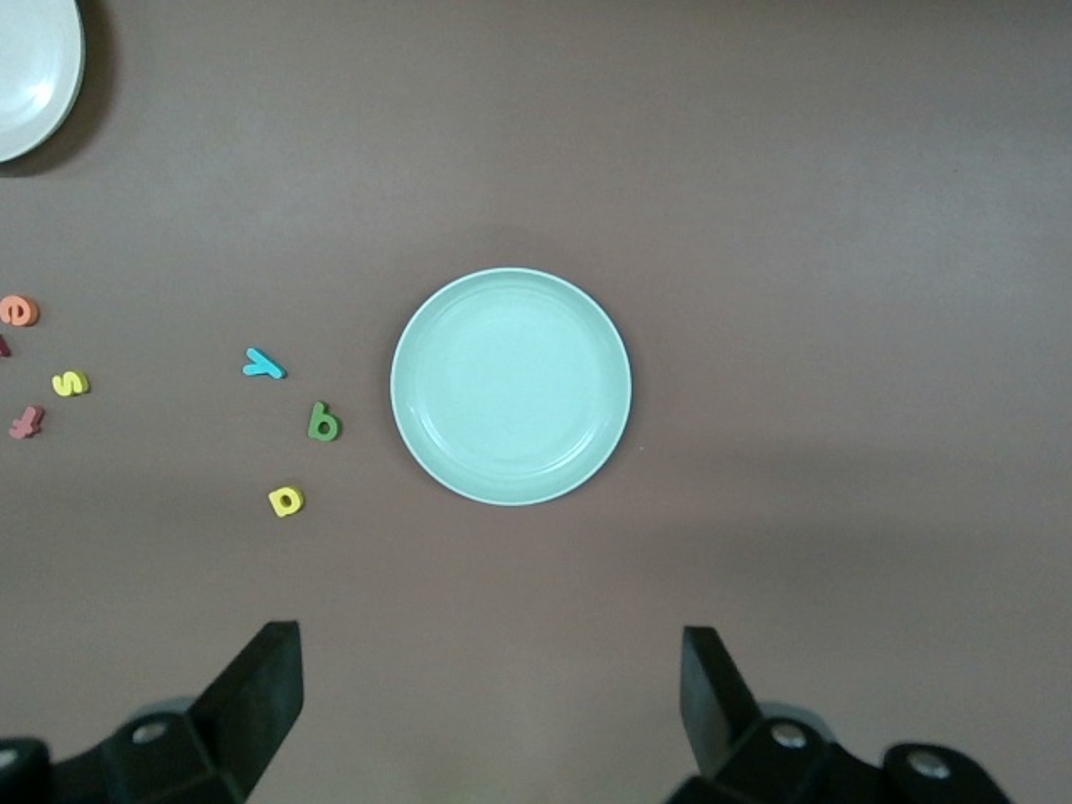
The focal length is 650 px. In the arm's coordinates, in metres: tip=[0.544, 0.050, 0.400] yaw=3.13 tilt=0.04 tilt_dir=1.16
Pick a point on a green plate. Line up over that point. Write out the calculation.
Green plate: at (511, 386)
Spot straight below the gripper: (530, 404)
Gap right in the picture ≈ -0.015 m
Gap up in the picture ≈ 0.016 m
Picture right, in the arm's axes = (cos(yaw), sin(yaw)) = (cos(3.13), sin(3.13)) = (-1.000, 0.012)
Picture up, in the arm's axes = (-sin(yaw), cos(yaw)) = (-0.012, -1.000)
Move = gap right * picture right + gap up * picture up = -0.015 * (-1.000, 0.012) + 0.016 * (-0.012, -1.000) = (0.015, -0.016) m
Goal = tip + move = (0.544, 0.050) + (0.015, -0.016) = (0.559, 0.034) m
Length of the move = sqrt(0.015^2 + (-0.016)^2) = 0.022 m
Lined up before the move (within 0.02 m)? 0.022 >= 0.02, so no
